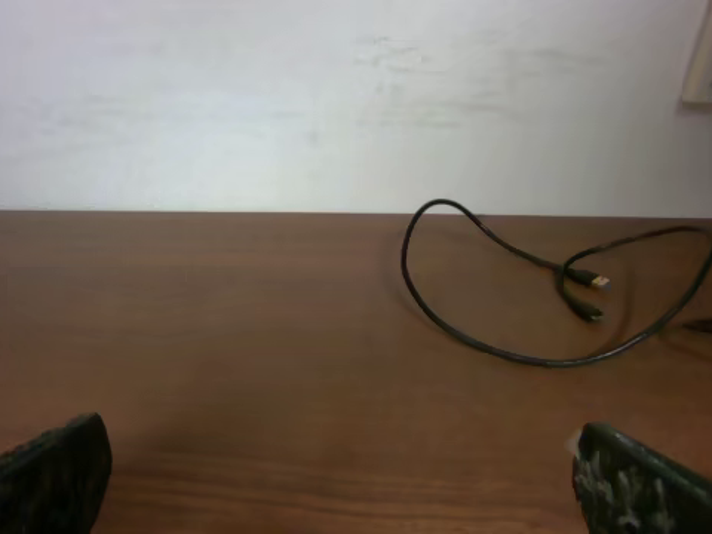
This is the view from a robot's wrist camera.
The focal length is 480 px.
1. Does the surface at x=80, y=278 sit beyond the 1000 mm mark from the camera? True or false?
false
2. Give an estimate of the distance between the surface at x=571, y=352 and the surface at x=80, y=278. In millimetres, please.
It's about 472 mm.
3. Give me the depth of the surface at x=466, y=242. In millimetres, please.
554 mm, roughly.
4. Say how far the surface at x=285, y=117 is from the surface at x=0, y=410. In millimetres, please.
Approximately 406 mm.
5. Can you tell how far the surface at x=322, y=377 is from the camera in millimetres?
362 mm from the camera.
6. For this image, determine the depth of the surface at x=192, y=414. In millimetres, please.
Close to 330 mm.
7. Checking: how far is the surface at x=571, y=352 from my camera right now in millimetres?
385 mm.
